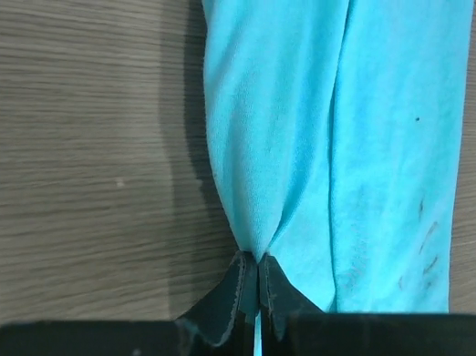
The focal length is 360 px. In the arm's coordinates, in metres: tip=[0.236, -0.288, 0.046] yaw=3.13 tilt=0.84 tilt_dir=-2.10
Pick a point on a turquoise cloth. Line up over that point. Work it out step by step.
Turquoise cloth: pixel (335, 96)
Where the gripper would land: (224, 246)
Error right in the image ~ 0.060 m
Error up in the image ~ 0.076 m
Image right, in the arm's axes = (cos(yaw), sin(yaw)) = (cos(3.13), sin(3.13)) = (-1.000, 0.012)
Image up, in the arm's axes = (-sin(yaw), cos(yaw)) = (-0.012, -1.000)
Move = error right * image right + error up * image up = 0.060 * (-1.000, 0.012) + 0.076 * (-0.012, -1.000) = (-0.061, -0.075) m
Goal = tip + move = (0.236, -0.288) + (-0.061, -0.075) = (0.175, -0.363) m
Length of the move = sqrt((-0.061)**2 + (-0.075)**2) = 0.097 m
Lined up before the move (within 0.02 m)? 0.097 >= 0.02, so no
